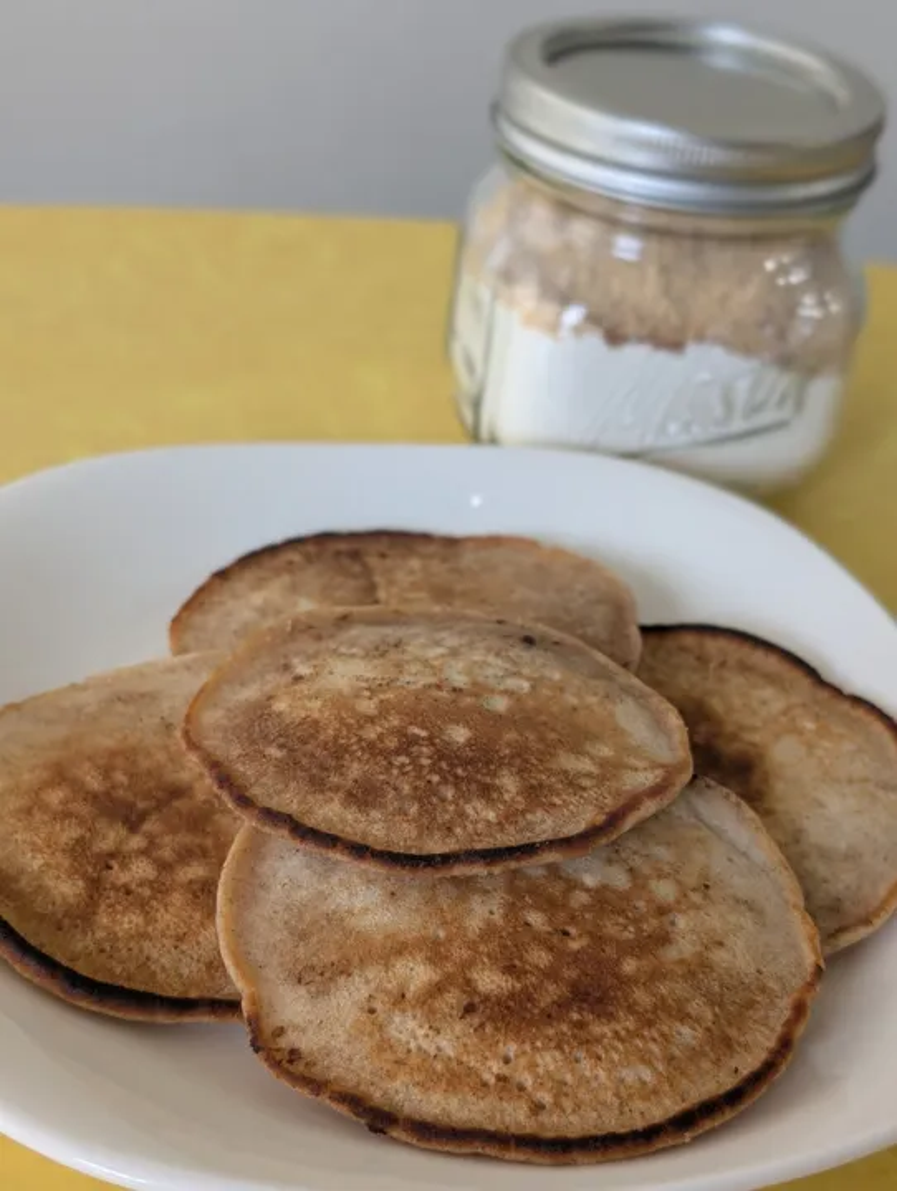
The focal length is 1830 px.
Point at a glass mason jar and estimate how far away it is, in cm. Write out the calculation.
Pixel: (656, 280)
Opposite edges: (500, 101), (815, 462)
Apparent size = √((815 - 500)² + (462 - 101)²) = 479 px
Actual size ≈ 11.2 cm
Distance = focal length · actual size / apparent size = 1830 · 11.2 / 479 = 42.8 cm
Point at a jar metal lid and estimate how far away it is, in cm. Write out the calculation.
Pixel: (689, 116)
Opposite edges: (500, 93), (877, 136)
Apparent size = √((877 - 500)² + (136 - 93)²) = 379 px
Actual size ≈ 8.6 cm
Distance = focal length · actual size / apparent size = 1830 · 8.6 / 379 = 41.5 cm
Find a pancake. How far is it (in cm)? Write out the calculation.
Pixel: (532, 985)
Opposite edges: (244, 994), (815, 980)
Apparent size = √((815 - 244)² + (994 - 980)²) = 571 px
Actual size ≈ 10.2 cm
Distance = focal length · actual size / apparent size = 1830 · 10.2 / 571 = 32.7 cm
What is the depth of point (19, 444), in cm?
48.4
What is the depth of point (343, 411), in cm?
51.2
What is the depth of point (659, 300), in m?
0.419
